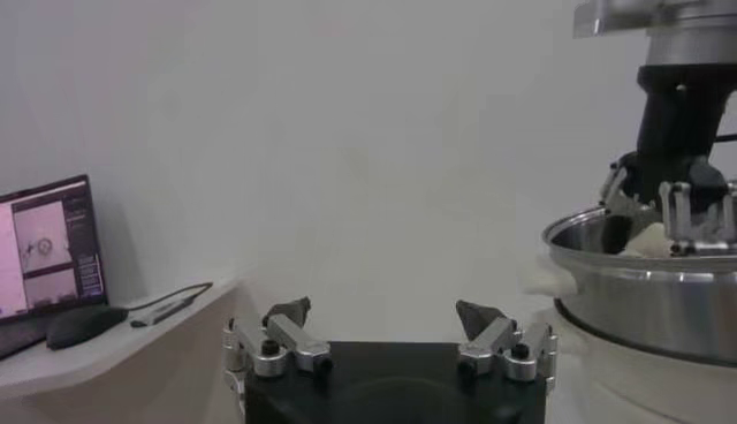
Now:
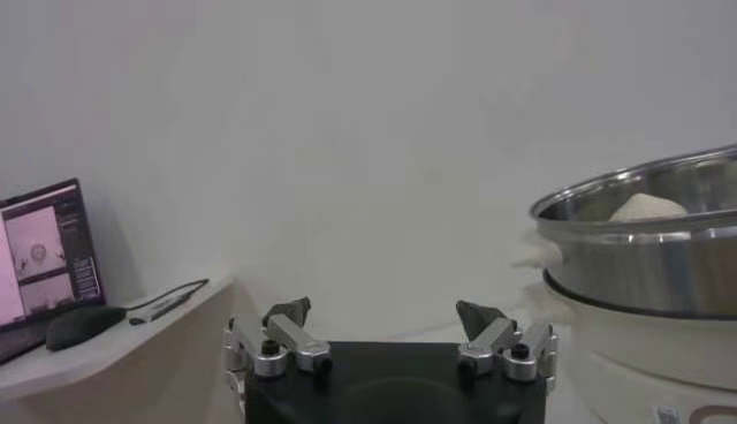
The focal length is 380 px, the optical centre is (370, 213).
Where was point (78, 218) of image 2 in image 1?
[86, 214]
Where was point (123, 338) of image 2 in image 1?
[124, 340]
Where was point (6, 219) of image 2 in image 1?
[14, 212]
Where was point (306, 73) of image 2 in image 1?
[321, 80]
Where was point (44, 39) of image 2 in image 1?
[62, 35]
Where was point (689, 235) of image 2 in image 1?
[712, 277]
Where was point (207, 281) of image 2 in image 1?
[211, 285]
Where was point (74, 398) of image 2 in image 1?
[71, 393]
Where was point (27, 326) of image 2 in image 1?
[28, 320]
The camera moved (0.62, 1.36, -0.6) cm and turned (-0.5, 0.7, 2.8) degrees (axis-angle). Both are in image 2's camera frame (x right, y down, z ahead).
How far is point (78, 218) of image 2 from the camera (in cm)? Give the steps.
Match in image 1: (86, 214)
Lens distortion: small
Corrected for the turn = (86, 214) rotated by (0.5, -0.7, -2.8) degrees = (79, 225)
Parallax in y = 225 - 218 = 7 px, too small to triangulate
Estimated depth ~ 70.2 cm
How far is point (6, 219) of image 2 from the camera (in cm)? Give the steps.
Match in image 1: (14, 212)
Lens distortion: small
Corrected for the turn = (14, 212) rotated by (0.5, -0.7, -2.8) degrees = (6, 226)
Parallax in y = 226 - 219 = 7 px, too small to triangulate
Estimated depth ~ 72.9 cm
